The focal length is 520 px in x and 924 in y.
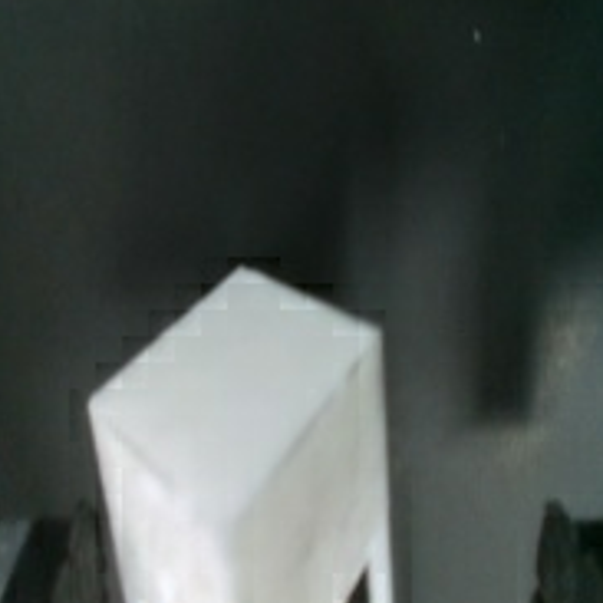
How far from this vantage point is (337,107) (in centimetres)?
8.6

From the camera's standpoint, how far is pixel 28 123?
89mm

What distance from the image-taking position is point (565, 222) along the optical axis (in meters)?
0.09

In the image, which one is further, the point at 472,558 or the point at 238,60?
the point at 472,558

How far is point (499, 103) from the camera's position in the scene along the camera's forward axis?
0.279 feet

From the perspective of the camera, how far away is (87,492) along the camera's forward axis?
10.7cm

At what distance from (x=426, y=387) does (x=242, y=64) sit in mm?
47

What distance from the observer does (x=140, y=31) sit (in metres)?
0.09

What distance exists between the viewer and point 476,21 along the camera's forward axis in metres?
0.08

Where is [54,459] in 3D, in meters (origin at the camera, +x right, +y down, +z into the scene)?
(-0.050, 0.018, 0.105)

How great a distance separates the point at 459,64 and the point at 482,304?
0.97 inches

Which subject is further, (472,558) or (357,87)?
(472,558)

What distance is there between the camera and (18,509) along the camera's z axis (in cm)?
10.9

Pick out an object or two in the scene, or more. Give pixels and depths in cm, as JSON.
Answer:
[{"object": "black tabletop", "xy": [110, 113], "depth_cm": 8.8}, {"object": "leg", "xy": [242, 459], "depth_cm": 6.5}]

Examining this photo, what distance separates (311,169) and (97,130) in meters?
0.04

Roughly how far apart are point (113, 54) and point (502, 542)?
0.09m

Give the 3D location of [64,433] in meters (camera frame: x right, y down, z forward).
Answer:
(-0.048, 0.015, 0.104)
